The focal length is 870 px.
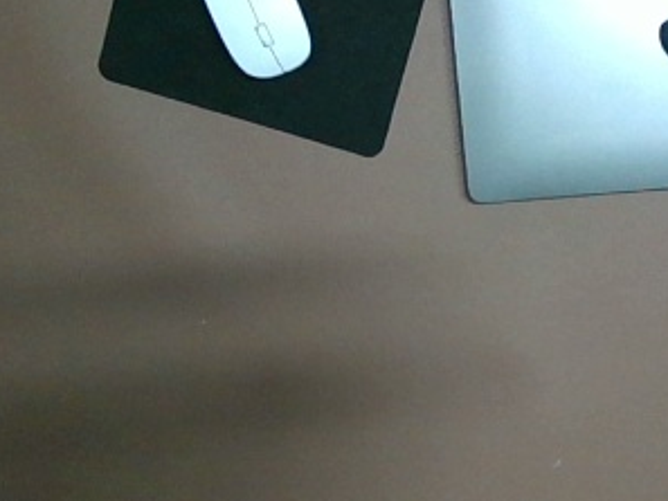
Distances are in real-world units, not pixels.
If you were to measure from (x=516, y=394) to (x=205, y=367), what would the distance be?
23.0 centimetres

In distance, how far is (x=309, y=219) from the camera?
2.082ft

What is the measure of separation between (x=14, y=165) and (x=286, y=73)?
0.692 ft

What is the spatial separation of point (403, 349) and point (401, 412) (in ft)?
0.159

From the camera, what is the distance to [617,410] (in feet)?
2.028

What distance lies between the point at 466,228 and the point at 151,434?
0.286 meters

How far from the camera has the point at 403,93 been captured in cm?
60.1

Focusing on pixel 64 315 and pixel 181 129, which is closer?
pixel 181 129

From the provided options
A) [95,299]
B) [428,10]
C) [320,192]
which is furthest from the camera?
[95,299]

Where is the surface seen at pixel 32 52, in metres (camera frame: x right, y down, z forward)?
(-0.209, -0.140, 0.649)

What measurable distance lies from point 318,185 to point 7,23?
24.4 cm

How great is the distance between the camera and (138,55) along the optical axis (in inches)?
24.97

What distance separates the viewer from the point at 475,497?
2.148 ft

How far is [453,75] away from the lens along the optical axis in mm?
591

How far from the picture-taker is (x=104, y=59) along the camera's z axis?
2.099ft

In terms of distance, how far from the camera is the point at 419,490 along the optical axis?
2.173 ft

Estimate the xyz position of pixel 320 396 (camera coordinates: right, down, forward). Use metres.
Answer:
(-0.008, 0.107, 0.662)

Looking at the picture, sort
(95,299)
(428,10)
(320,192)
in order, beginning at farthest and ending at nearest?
(95,299) → (320,192) → (428,10)

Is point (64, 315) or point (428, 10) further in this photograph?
point (64, 315)

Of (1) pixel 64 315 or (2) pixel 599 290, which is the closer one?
(2) pixel 599 290

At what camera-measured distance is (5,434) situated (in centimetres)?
71.8

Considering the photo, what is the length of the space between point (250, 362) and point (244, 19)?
24.8cm

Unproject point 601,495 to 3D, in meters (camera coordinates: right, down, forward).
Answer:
(0.199, 0.183, 0.635)
